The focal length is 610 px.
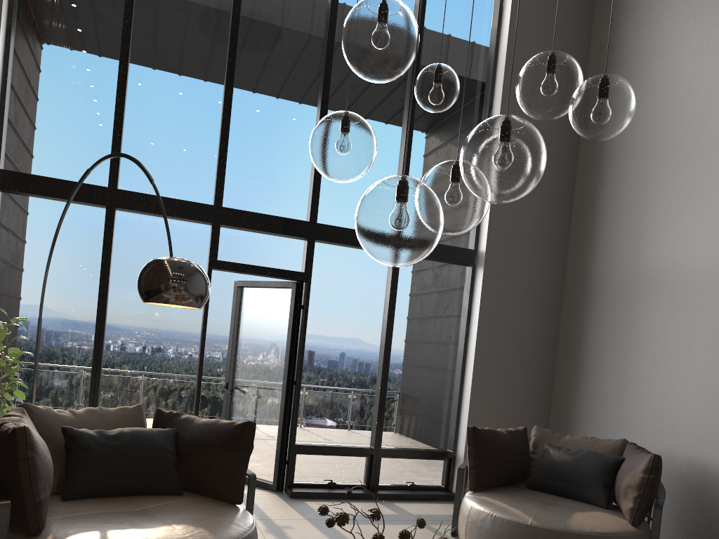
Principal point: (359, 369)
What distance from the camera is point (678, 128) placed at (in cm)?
511

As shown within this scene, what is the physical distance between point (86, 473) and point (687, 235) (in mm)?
4717

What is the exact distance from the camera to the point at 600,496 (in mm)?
4517

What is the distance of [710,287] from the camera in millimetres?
4692

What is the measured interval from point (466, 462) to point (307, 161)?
121 inches

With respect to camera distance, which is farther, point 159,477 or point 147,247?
point 147,247

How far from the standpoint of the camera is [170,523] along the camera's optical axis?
3.11m

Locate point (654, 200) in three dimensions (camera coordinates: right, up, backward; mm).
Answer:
(2540, 1459, -5299)

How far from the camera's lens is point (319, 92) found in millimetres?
5661

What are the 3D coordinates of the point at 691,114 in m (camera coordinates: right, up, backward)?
(2.70, 2.07, -5.00)

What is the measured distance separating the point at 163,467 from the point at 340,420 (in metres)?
2.51

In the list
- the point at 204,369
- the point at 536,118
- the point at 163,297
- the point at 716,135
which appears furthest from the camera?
the point at 204,369

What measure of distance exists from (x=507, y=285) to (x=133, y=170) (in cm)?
361

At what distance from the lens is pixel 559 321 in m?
6.36

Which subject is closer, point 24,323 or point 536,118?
point 536,118

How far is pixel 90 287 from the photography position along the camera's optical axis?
5142 mm

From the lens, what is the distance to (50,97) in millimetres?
4970

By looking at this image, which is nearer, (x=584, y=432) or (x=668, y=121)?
(x=668, y=121)

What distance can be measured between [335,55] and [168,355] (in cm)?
316

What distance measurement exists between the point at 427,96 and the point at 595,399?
4260mm

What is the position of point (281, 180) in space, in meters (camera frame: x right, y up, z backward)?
(-0.72, 1.73, -5.61)

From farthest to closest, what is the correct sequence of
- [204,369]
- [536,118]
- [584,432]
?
[204,369], [584,432], [536,118]

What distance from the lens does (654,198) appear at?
5302 millimetres
